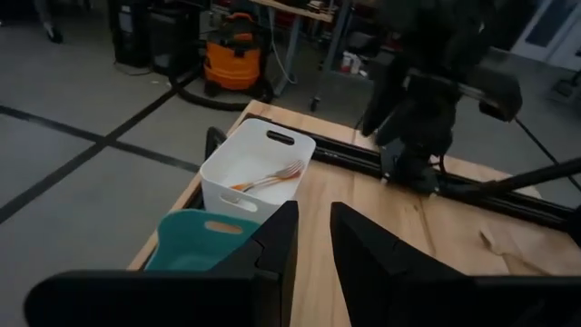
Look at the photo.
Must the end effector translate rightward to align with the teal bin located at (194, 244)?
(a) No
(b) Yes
(a)
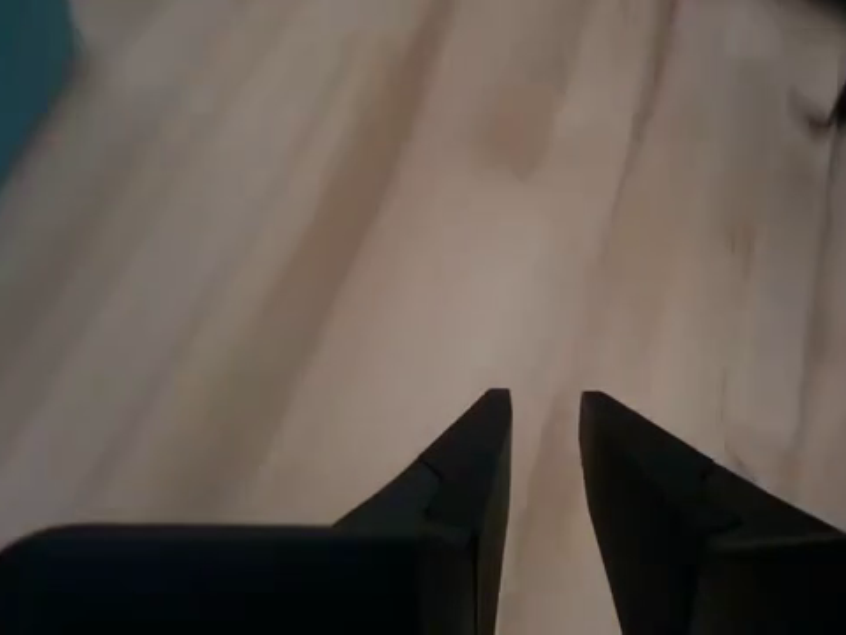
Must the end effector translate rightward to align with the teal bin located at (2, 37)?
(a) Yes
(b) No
(b)
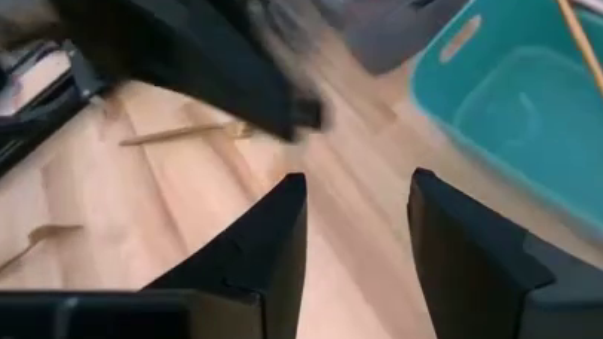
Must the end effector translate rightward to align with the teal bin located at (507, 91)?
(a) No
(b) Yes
(b)
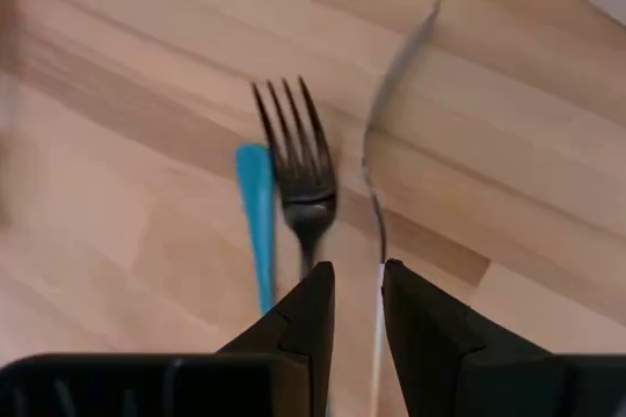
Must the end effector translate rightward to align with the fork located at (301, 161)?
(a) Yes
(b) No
(b)
